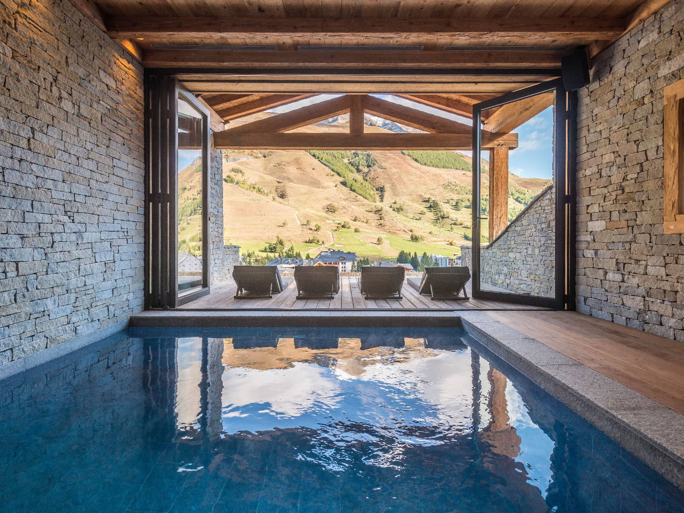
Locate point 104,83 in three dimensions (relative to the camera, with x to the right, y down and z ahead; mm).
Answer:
(-2416, -1763, 4069)

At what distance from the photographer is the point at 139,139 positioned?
482 cm

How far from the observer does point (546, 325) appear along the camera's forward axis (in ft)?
12.9

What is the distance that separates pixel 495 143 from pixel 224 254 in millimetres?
5550

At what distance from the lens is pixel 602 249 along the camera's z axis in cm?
429

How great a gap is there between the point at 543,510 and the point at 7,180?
12.7 ft

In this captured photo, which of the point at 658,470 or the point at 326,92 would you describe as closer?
the point at 658,470

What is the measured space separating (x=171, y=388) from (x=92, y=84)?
120 inches

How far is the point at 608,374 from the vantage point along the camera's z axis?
246 cm

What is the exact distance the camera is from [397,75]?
191 inches

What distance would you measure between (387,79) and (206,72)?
2.26m

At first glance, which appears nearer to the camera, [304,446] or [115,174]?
[304,446]

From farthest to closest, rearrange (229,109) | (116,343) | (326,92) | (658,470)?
1. (229,109)
2. (326,92)
3. (116,343)
4. (658,470)

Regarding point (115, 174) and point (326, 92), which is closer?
point (115, 174)

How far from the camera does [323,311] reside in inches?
185

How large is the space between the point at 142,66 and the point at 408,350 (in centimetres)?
456

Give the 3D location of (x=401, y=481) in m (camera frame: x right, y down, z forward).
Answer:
(0.26, 1.00, 1.75)

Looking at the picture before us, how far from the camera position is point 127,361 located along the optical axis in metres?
3.44

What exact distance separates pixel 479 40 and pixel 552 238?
2525 millimetres

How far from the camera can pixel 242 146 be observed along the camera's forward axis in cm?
750

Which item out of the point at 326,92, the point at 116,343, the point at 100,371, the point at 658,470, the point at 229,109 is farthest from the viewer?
the point at 229,109

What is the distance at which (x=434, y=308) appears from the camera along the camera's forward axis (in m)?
4.86

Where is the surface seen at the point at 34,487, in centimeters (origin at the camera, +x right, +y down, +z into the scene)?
(-131, 98, 170)
